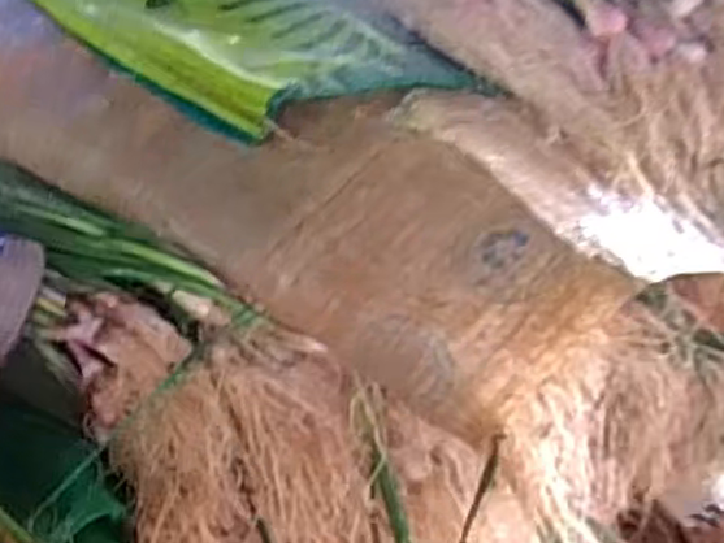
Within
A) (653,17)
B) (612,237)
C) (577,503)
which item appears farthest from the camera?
(577,503)

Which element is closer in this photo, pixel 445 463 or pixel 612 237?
pixel 612 237

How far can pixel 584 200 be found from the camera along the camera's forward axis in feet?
1.751

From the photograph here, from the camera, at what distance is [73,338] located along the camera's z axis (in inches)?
22.02

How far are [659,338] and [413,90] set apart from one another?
0.637 ft

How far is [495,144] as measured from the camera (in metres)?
0.547

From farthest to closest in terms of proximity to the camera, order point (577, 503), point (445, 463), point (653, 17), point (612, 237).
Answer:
point (577, 503), point (653, 17), point (445, 463), point (612, 237)

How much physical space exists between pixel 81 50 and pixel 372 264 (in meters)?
0.264

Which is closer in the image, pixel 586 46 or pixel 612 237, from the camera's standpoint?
pixel 612 237

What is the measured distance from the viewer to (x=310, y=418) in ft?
1.829

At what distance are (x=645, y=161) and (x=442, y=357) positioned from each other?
0.191 meters

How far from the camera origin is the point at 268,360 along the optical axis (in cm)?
55.7

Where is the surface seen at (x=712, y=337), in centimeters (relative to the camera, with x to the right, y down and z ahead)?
(19.8, 4.0, 62.8)

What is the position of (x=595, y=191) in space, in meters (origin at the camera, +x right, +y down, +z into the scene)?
(0.117, -0.042, 0.550)

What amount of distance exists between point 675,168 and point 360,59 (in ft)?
0.618

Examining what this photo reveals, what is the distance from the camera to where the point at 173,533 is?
51.1cm

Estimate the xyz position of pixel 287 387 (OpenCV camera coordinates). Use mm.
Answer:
(-46, 69, 560)

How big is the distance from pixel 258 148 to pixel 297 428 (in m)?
0.165

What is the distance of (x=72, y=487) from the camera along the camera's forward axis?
1.609ft

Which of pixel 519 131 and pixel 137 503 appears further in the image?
pixel 519 131

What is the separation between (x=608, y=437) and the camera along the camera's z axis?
746 millimetres

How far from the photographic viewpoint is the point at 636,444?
860mm

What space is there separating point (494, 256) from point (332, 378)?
0.135m
